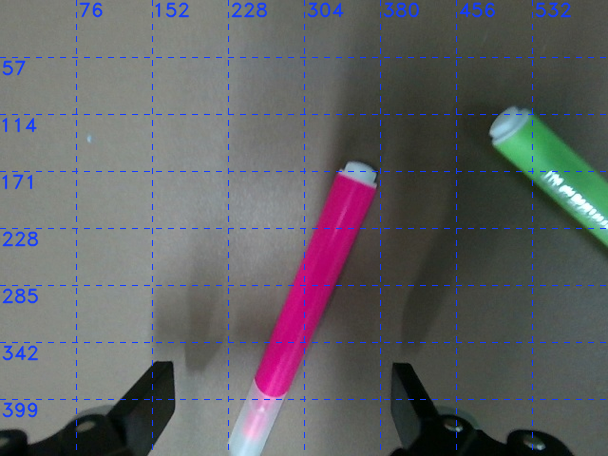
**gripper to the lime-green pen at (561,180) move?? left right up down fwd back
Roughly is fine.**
4 inches right, then 3 inches up, then 1 inch back

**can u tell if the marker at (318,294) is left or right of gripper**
right

